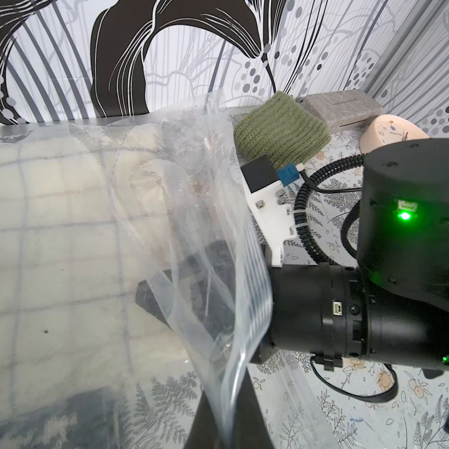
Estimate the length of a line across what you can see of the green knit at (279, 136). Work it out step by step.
Real size ≈ 9.6 cm
Endpoints: (256, 108), (302, 163)
Size in pixels = √((302 − 256)² + (163 − 108)²) = 72 px
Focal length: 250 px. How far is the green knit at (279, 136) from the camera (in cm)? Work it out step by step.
Depth = focal length × real size ÷ size in pixels = 250 × 9.6 ÷ 72 = 33.3 cm
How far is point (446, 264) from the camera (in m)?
0.109
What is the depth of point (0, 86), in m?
0.290
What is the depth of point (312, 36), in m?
0.408
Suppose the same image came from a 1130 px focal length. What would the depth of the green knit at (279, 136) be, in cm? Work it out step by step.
Depth = focal length × real size ÷ size in pixels = 1130 × 9.6 ÷ 72 = 150.7 cm
